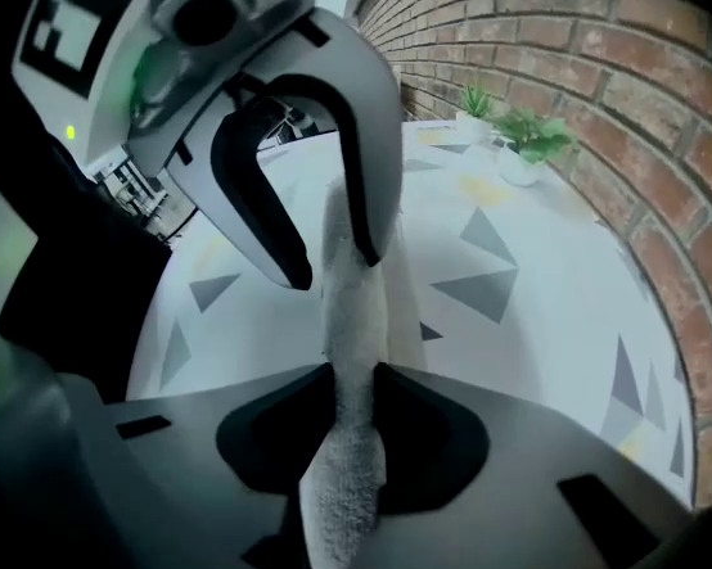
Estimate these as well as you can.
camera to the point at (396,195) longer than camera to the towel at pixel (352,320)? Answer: No.
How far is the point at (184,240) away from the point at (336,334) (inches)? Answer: Roughly 12.2 in.
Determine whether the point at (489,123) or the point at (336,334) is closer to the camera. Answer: The point at (336,334).
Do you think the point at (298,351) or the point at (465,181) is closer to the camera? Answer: The point at (298,351).
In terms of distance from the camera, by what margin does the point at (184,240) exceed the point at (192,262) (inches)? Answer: Roughly 1.3 in.
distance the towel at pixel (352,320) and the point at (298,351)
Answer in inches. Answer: Roughly 2.2 in.
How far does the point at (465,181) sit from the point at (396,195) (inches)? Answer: Roughly 7.8 in.
